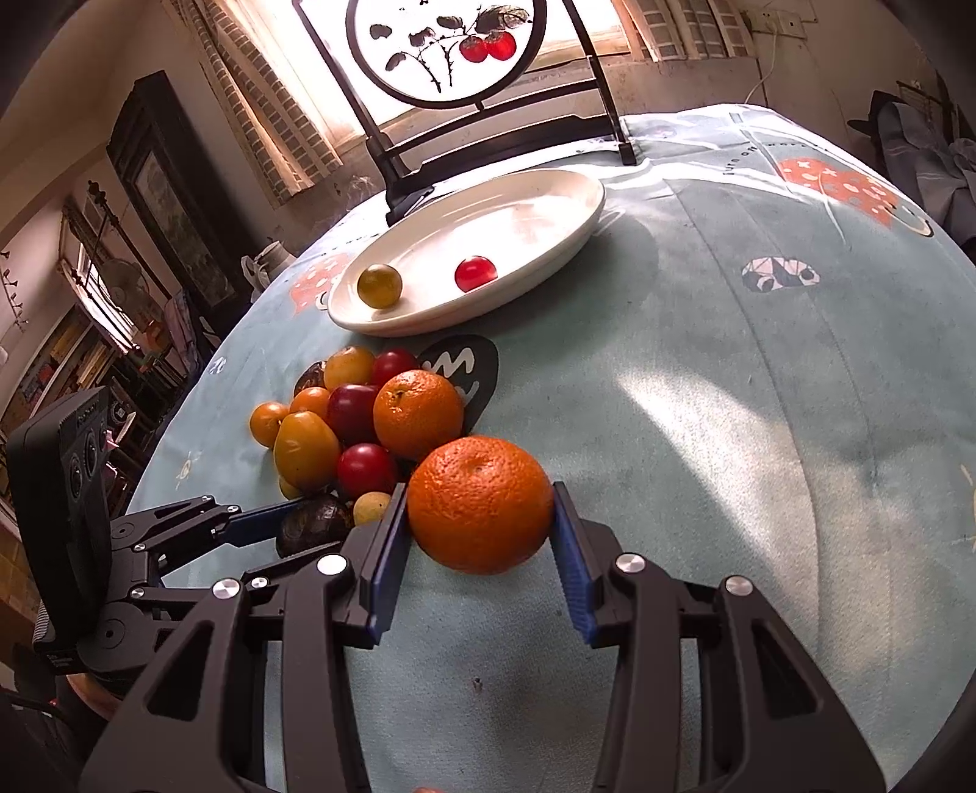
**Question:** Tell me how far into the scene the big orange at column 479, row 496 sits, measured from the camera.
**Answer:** roughly 9.7 cm

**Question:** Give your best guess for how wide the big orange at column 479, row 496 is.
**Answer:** roughly 4.2 cm

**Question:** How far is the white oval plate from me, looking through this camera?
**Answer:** roughly 31.3 cm

